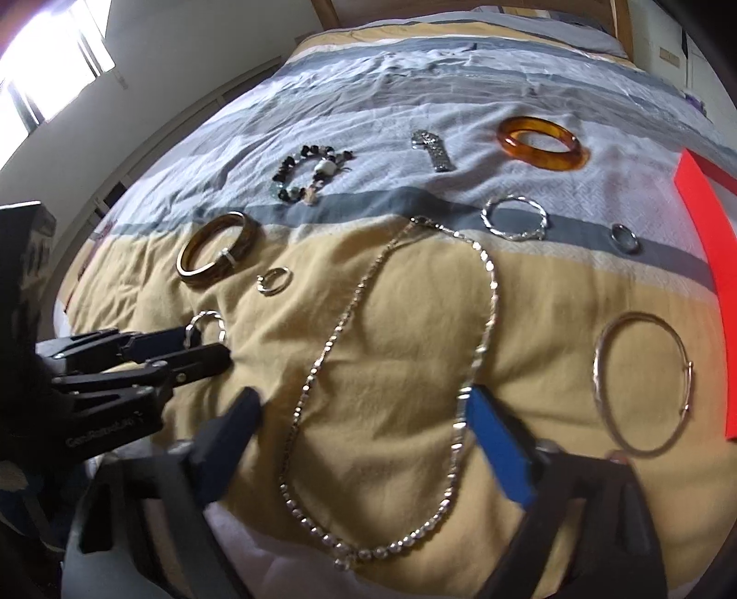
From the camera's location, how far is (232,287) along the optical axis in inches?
6.63

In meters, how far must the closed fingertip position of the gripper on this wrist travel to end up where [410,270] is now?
0.06

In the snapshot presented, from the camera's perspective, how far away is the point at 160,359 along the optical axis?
117 mm

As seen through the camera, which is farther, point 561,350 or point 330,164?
point 330,164

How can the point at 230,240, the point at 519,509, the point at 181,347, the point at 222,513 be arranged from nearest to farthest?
1. the point at 519,509
2. the point at 222,513
3. the point at 181,347
4. the point at 230,240

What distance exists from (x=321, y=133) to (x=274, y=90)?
24.02 inches

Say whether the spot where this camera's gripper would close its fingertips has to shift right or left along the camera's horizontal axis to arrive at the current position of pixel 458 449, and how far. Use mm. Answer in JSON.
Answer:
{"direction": "right", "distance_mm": 33}

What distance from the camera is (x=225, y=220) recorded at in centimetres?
21.5

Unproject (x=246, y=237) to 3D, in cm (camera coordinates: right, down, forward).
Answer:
(-8.6, -5.2, 18.9)

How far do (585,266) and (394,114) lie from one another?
244 millimetres

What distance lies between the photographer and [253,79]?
4.270 ft

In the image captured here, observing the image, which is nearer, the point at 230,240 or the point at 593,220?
the point at 593,220

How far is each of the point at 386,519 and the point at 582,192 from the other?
0.21m

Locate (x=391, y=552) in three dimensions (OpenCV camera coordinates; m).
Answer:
(0.010, 0.090, 0.076)

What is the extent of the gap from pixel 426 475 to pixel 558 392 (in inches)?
2.37

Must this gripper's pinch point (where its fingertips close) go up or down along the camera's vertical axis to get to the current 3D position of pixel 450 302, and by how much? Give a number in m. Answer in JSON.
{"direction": "up", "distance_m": 0.040}

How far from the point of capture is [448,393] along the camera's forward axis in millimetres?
101

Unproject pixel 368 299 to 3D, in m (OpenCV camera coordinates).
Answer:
(0.002, -0.005, 0.129)

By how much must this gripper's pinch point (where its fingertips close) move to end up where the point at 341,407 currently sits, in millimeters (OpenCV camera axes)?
(-10, 2, -21)

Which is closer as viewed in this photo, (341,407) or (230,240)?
(341,407)

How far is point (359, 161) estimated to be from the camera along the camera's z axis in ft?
0.67

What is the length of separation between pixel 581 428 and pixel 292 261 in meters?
0.17

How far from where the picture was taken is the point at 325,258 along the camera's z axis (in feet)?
0.48

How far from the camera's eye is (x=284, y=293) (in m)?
0.14

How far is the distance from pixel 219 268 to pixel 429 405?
0.531 ft

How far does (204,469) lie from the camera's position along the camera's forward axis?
0.06m

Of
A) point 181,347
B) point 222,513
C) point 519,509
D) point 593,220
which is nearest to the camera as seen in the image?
point 519,509
